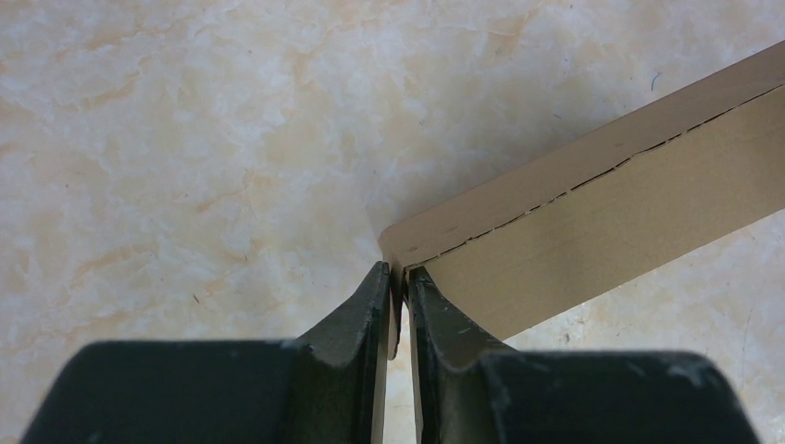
the cardboard at x=647, y=208 distance along gripper axis - 4.3 cm
